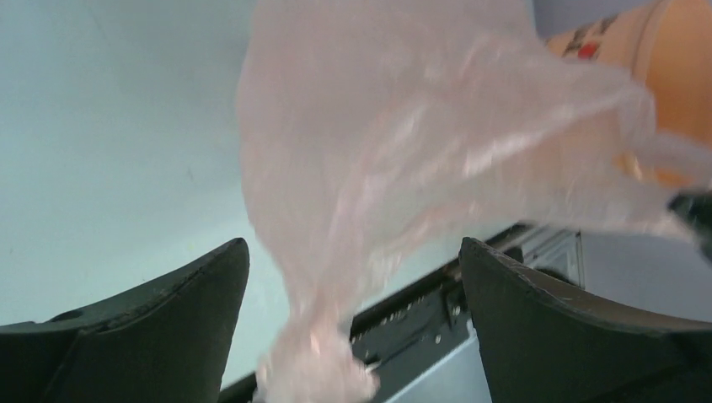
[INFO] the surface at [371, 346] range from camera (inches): 19.8
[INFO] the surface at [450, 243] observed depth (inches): 22.6
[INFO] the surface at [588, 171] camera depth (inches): 9.6
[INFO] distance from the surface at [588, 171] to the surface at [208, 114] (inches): 13.5
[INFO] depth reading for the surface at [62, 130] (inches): 12.3
